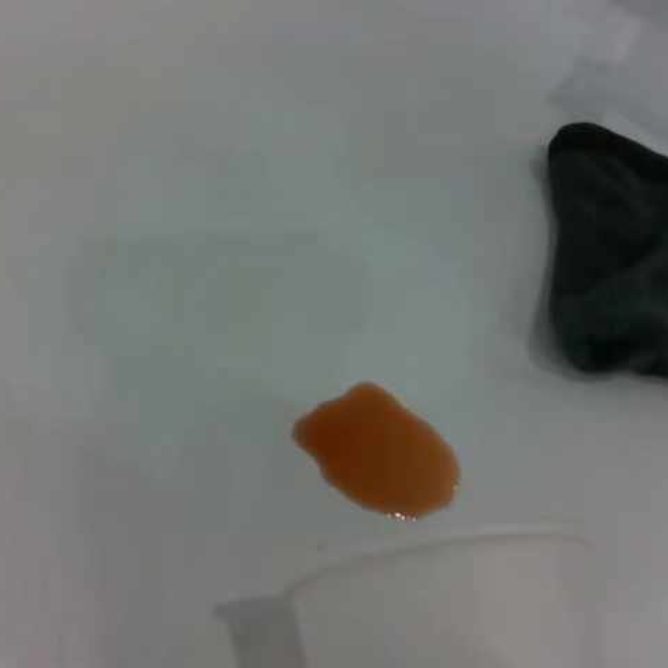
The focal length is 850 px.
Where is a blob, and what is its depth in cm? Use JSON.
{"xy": [377, 450], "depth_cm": 26.0}
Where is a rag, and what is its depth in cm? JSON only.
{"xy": [635, 272], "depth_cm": 28.8}
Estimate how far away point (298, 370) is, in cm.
27.3
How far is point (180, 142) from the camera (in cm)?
32.6
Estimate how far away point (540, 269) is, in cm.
31.9
